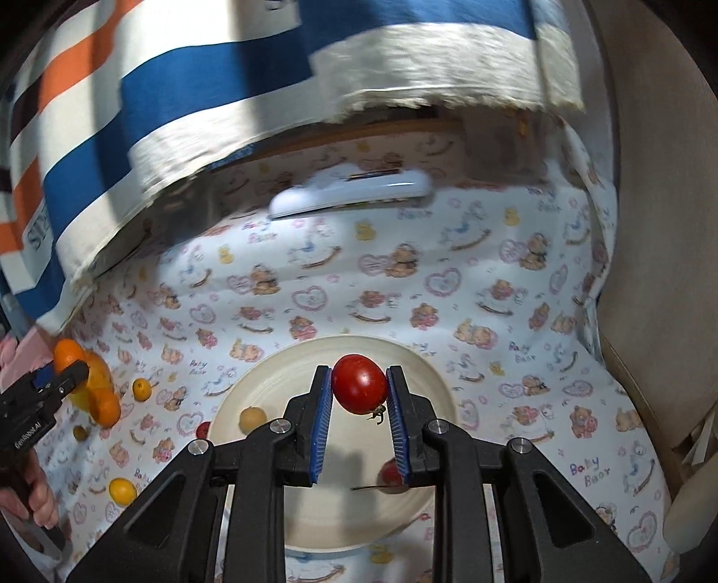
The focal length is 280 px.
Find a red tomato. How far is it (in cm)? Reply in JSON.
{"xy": [360, 387], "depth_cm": 10.9}
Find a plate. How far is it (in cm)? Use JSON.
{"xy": [327, 517], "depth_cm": 14.1}
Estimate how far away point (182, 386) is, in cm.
27.3
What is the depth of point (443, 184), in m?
0.22
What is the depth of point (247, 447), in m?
0.07
